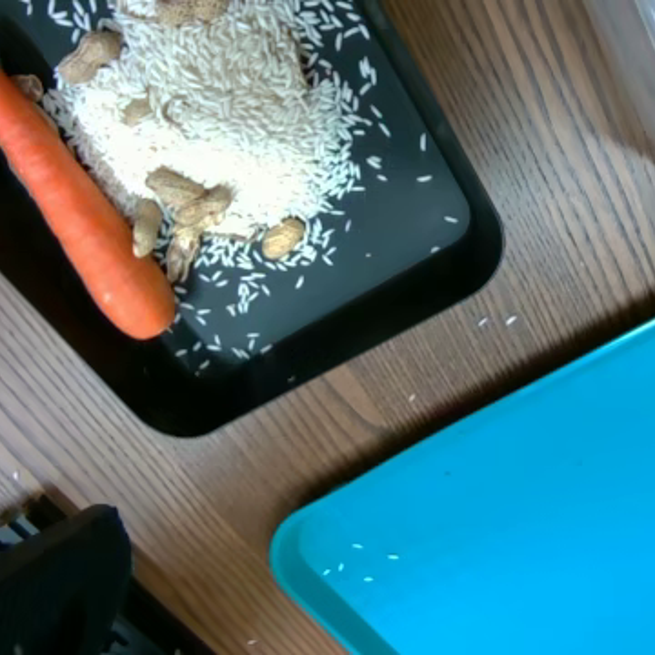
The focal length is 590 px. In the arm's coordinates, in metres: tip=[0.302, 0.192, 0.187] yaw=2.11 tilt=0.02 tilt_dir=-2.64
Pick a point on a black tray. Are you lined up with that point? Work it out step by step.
Black tray: pixel (413, 261)
Spot straight below the gripper: (408, 222)
Error right in the picture ≈ 0.002 m
Error up in the picture ≈ -0.019 m
Picture right, in the arm's axes = (cos(yaw), sin(yaw)) = (cos(2.11), sin(2.11)) = (-0.513, 0.858)
Picture up, in the arm's axes = (-sin(yaw), cos(yaw)) = (-0.858, -0.513)
Move = error right · picture right + error up · picture up = 0.002 · (-0.513, 0.858) + (-0.019) · (-0.858, -0.513) = (0.015, 0.011) m
New position = tip + move = (0.302, 0.192) + (0.015, 0.011) = (0.317, 0.203) m
Length of the move = √(0.015² + 0.011²) = 0.019 m
Lined up (within 0.02 m)? 0.019 < 0.02, so yes
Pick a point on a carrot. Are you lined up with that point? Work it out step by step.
Carrot: pixel (122, 279)
Spot straight below the gripper: (408, 222)
Error right in the picture ≈ -0.124 m
Error up in the picture ≈ -0.018 m
Picture right, in the arm's axes = (cos(yaw), sin(yaw)) = (cos(2.11), sin(2.11)) = (-0.513, 0.858)
Picture up, in the arm's axes = (-sin(yaw), cos(yaw)) = (-0.858, -0.513)
Move = error right · picture right + error up · picture up = -0.124 · (-0.513, 0.858) + (-0.018) · (-0.858, -0.513) = (0.079, -0.097) m
New position = tip + move = (0.302, 0.192) + (0.079, -0.097) = (0.381, 0.095) m
Length of the move = √(0.079² + (-0.097)²) = 0.125 m
Lined up (within 0.02 m)? 0.125 ≥ 0.02, so no
